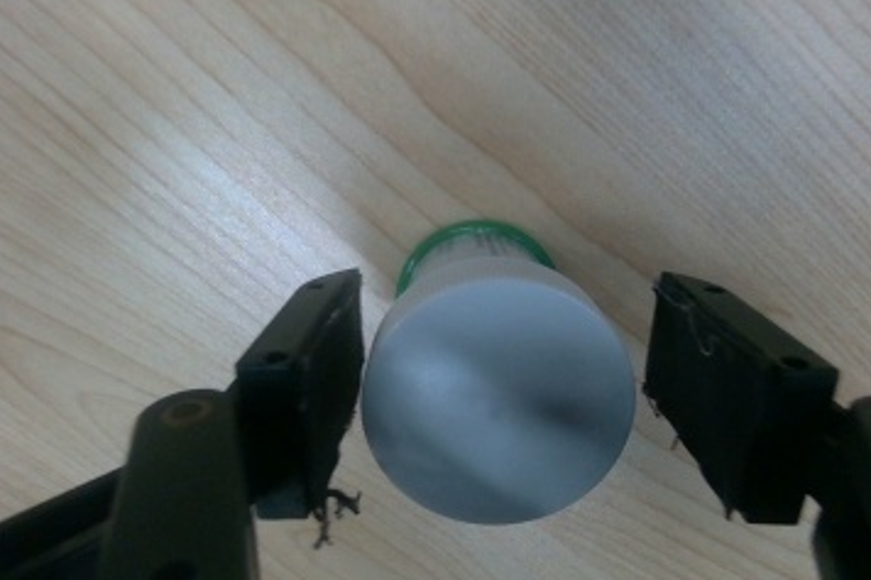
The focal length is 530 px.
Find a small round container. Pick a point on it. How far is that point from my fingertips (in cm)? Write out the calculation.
Where the fingertips would meet: at (496, 317), depth ≈ 11.2 cm
Small round container: at (500, 387), depth ≈ 6.6 cm
Ahead = object depth − fingertip depth = 6.6 − 11.2 = -4.6 cm
Right of the fingertips ≈ -0.3 cm
Down from the fingertips ≈ 0.6 cm
Total distance = √(ahead² + right² + down²) = √((-4.6)² + (-0.3)² + 0.6²) = 4.6 cm
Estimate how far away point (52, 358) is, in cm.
13.2
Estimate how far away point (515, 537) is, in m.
0.150
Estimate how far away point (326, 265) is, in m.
0.127
